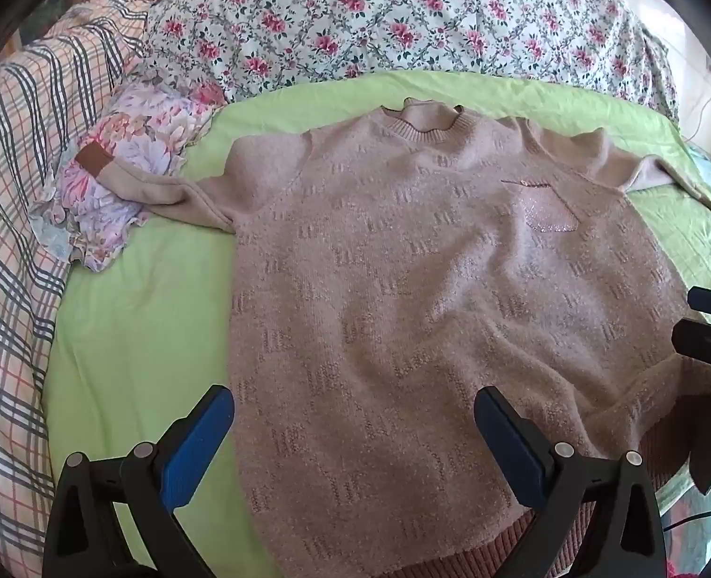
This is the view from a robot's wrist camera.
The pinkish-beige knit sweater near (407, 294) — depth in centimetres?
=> 21.4
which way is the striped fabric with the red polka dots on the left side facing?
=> The fabric on the left has a plaid check pattern, not red polka dots.
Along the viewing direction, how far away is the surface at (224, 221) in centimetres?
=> 30.3
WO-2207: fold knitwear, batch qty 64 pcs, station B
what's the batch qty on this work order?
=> The batch quantity is 64 pcs.
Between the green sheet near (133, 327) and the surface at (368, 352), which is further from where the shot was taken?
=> green sheet near (133, 327)
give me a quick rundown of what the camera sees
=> A pinkish-beige knit sweater is spread out on a light green sheet, with its sleeves out to the sides. Floral fabric lies along the back, and plaid fabric runs down the left side. Black gripper jaws with blue pads reach in from the bottom.
